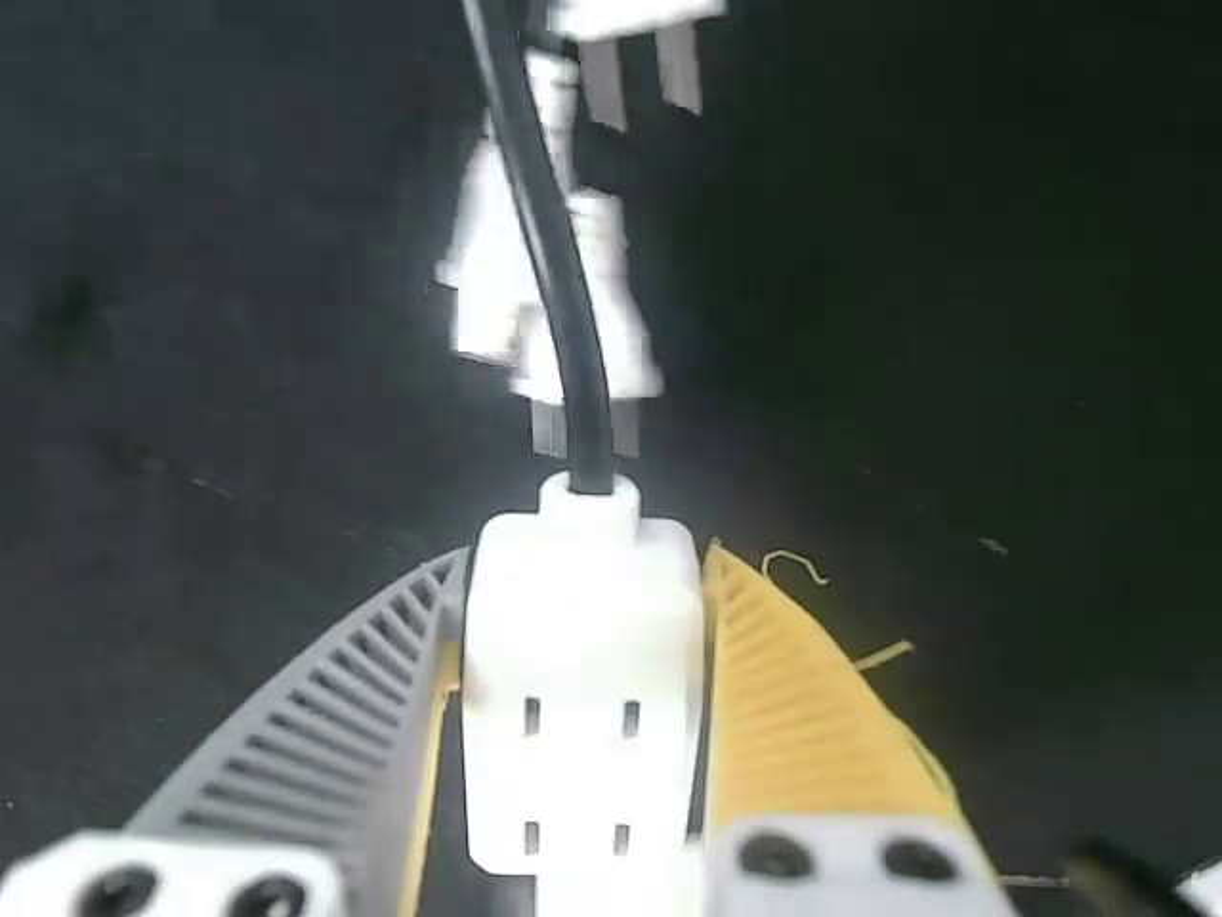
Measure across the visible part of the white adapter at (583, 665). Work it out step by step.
Actual size ≈ 5.9 cm
Edge pixels: (583, 495), (583, 872)
Size in pixels = 872 - 495 = 377 px
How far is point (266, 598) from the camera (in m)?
0.205
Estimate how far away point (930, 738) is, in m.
0.249
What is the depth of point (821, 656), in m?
0.105
